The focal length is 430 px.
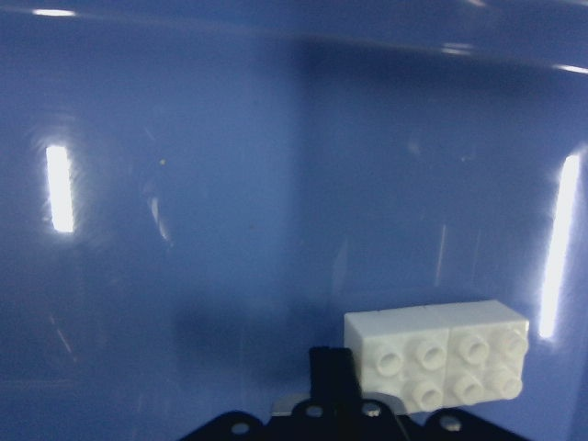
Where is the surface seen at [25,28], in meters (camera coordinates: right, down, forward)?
(-0.076, -0.054, 0.118)

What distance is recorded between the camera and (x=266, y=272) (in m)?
0.150

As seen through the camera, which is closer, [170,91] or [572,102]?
[170,91]

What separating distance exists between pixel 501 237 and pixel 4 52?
0.178m

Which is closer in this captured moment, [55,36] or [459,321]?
[55,36]

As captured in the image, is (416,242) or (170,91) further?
(416,242)

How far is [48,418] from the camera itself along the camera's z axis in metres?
0.145

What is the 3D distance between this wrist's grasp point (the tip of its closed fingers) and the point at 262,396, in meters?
0.027

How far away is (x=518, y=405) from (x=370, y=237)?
11.0cm

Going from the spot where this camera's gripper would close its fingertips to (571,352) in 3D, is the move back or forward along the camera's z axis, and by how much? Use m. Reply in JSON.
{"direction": "forward", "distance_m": 0.028}

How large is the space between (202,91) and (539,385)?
0.187m

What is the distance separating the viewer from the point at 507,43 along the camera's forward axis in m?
0.147

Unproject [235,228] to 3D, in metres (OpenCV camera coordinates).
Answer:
(-0.021, 0.002, 0.144)

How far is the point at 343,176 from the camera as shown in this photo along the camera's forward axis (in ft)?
0.485

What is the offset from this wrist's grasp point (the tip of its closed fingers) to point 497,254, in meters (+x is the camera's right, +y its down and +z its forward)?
(0.067, -0.045, 0.008)

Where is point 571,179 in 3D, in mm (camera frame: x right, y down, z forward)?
(109, -17, 168)

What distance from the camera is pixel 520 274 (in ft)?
0.568

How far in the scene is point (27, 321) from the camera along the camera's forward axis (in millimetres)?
136

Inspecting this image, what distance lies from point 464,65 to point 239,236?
0.098 metres

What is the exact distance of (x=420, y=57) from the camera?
143 mm

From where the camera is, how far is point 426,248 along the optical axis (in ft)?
0.528

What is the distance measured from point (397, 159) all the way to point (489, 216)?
4.5 centimetres

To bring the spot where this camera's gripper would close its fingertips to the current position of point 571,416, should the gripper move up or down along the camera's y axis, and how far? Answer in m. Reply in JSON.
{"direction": "down", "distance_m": 0.033}

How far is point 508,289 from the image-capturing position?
17.3 centimetres
